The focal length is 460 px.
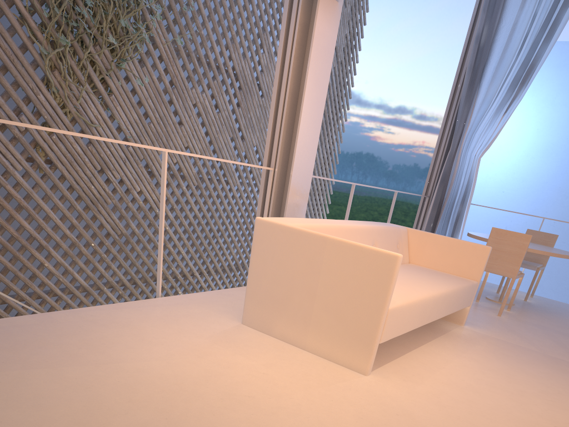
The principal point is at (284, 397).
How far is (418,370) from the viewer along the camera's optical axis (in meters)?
1.46

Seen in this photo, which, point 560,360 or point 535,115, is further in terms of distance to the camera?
point 535,115

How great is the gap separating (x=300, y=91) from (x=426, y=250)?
0.84 m

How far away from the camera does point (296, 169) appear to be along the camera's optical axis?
1.87m

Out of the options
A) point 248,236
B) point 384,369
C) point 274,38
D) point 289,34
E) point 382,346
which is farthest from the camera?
point 248,236

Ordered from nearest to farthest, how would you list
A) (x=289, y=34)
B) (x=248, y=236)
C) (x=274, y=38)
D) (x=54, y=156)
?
(x=289, y=34) < (x=54, y=156) < (x=274, y=38) < (x=248, y=236)

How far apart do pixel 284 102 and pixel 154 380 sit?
53.8 inches

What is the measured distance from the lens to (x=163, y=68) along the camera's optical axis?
14.3 feet

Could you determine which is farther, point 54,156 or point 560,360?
point 54,156

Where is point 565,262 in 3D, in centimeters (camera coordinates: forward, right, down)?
(813, 499, -239)

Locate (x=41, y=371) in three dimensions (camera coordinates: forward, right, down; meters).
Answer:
(1.03, -0.55, -0.06)

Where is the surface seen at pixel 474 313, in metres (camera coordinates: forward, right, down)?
(2.35, 0.98, -0.43)

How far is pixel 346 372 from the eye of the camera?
1.34 metres

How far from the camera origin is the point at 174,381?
1.10 metres

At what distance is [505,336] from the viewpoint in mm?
2037

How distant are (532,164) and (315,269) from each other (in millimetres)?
8759

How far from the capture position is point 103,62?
263cm

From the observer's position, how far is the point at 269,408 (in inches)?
41.8

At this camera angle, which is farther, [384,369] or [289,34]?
[289,34]

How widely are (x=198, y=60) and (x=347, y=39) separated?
2270 mm

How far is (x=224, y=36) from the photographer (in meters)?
3.34

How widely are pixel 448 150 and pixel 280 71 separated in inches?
75.4

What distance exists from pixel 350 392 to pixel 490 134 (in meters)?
2.77
